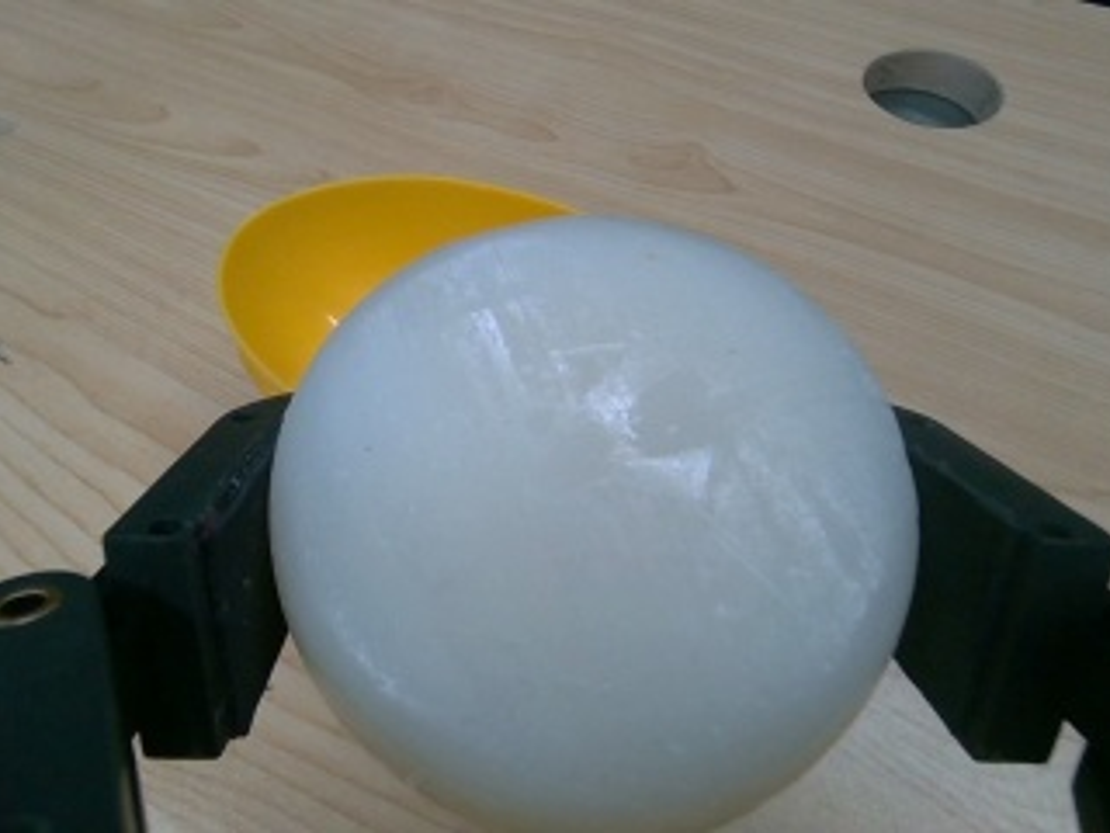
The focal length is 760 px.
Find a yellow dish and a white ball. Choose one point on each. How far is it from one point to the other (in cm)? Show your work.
Yellow dish: pixel (320, 248), depth ≈ 19.0 cm
White ball: pixel (594, 494), depth ≈ 7.1 cm
Offset across the image ≈ 7.4 cm
Depth offset = 19.0 - 7.1 = 11.9 cm
Total distance = √(offset across the image² + depth offset²) = √(7.4² + 11.9²) = 14.0 cm
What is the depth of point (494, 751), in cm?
6.7
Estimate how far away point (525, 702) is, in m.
0.067
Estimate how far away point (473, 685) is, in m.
0.068
